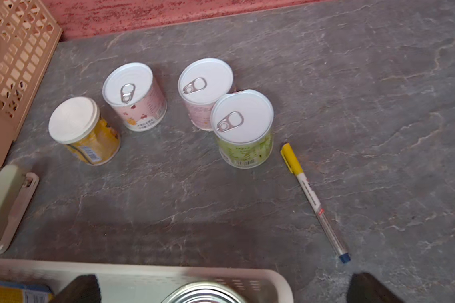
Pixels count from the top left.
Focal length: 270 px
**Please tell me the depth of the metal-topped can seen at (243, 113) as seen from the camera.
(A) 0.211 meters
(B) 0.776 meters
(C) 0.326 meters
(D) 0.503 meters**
(C) 0.326 meters

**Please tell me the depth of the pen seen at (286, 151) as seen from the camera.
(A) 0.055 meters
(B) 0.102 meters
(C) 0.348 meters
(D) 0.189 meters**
(C) 0.348 meters

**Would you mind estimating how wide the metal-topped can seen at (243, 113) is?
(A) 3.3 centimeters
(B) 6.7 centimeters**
(B) 6.7 centimeters

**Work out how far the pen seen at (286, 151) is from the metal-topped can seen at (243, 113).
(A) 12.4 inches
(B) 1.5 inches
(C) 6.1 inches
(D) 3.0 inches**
(D) 3.0 inches

